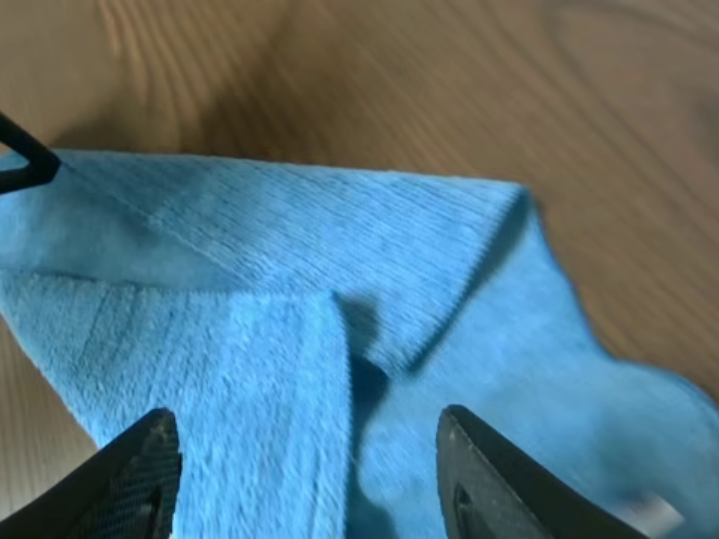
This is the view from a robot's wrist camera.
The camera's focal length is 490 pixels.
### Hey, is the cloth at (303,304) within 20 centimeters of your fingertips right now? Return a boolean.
true

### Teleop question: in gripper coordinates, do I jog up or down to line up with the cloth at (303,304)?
down

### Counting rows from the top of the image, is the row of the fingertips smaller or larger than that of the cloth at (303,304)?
larger

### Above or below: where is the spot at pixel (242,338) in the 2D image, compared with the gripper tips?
above

